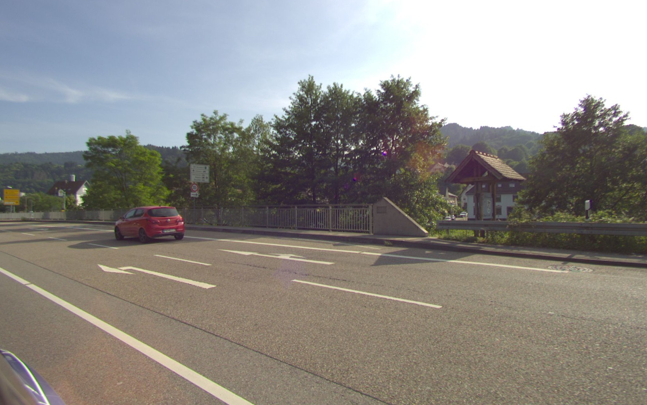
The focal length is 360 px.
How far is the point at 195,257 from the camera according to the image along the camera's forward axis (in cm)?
1031

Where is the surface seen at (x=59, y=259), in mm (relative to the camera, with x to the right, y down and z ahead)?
(-7921, 1659, 10562)

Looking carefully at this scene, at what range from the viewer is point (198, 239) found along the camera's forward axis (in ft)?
47.4

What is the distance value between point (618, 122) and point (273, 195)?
21874mm

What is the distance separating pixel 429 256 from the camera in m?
9.54

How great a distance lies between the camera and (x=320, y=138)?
80.9 ft

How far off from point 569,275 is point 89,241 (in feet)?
60.1

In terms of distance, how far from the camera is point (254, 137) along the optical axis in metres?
32.4

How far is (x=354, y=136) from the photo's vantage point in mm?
26507

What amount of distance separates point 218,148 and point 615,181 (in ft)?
93.2

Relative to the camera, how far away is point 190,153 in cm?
3286

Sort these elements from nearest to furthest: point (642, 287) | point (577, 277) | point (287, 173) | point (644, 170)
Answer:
point (642, 287), point (577, 277), point (644, 170), point (287, 173)

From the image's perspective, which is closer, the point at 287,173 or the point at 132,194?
the point at 287,173

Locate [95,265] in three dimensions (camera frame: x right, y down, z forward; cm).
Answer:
(-599, 161, 928)

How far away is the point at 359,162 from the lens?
2528cm

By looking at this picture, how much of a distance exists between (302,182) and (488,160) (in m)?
13.8

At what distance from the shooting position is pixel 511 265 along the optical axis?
793cm

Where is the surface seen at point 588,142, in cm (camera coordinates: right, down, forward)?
(1517, -331, 2067)

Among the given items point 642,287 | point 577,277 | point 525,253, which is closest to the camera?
point 642,287

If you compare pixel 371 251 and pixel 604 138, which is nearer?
pixel 371 251

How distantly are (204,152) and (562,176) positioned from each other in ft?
101

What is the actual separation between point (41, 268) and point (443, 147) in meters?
23.6

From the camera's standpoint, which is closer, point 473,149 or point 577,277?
point 577,277
